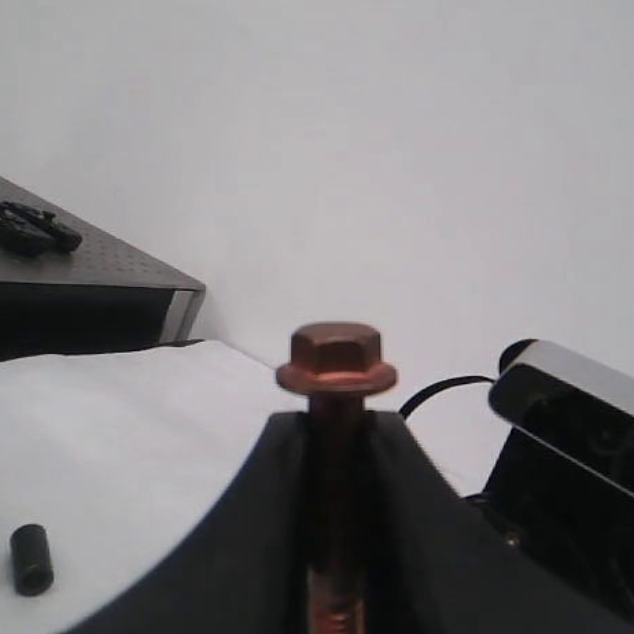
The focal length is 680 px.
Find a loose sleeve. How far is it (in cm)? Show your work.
Location: (32, 559)
Edges: (26, 524), (35, 596)
Apparent size = sqrt((35 - 26)^2 + (596 - 524)^2) = 73 px
Actual size ≈ 3.8 cm
Depth = focal length * actual size / apparent size = 680 * 3.8 / 73 = 35.4 cm
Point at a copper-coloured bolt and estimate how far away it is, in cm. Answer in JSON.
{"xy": [335, 361], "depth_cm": 11.1}
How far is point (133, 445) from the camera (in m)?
0.521
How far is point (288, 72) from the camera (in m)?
0.861
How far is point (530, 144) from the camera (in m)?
0.745
